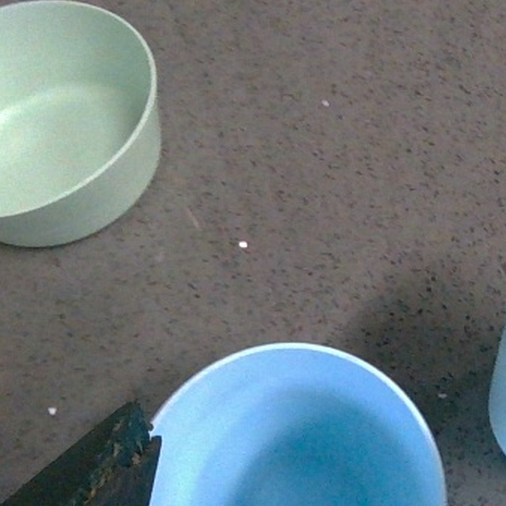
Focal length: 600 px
The left-right offset of the green bowl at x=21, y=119 with respect to the end effector is 16.4 centimetres to the left.
The axial distance from the jaws to the green bowl is 22.0 centimetres.
